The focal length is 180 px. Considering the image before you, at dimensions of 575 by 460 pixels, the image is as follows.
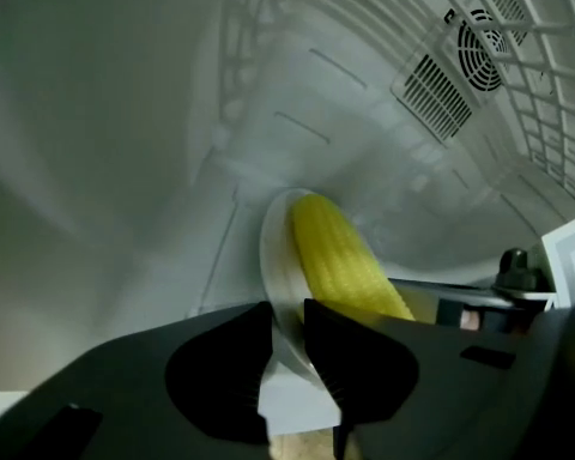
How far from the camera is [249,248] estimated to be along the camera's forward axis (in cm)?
16.3

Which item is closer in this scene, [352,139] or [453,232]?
[352,139]

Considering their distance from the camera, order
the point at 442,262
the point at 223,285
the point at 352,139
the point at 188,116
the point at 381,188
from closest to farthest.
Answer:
1. the point at 188,116
2. the point at 223,285
3. the point at 352,139
4. the point at 381,188
5. the point at 442,262

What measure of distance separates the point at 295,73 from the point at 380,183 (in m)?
0.148

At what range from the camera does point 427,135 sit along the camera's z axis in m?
0.148

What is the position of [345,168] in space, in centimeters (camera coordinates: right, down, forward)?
(6.2, -6.5, 18.1)

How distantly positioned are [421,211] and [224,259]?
0.836 ft

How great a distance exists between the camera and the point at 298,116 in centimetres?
14.2

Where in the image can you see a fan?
[473,56]

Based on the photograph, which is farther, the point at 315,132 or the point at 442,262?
the point at 442,262

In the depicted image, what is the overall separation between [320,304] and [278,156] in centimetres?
14.0

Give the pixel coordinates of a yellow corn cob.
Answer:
(342, 262)

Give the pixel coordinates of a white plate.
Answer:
(276,270)

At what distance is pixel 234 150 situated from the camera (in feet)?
0.540

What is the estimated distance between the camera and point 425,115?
133 millimetres

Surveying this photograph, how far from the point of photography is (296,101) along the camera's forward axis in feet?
0.433

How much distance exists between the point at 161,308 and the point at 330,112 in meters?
0.202

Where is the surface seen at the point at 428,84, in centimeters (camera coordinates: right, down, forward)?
(13.1, -13.2, 11.0)

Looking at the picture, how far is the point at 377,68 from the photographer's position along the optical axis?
0.108 meters

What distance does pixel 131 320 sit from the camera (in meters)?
0.086
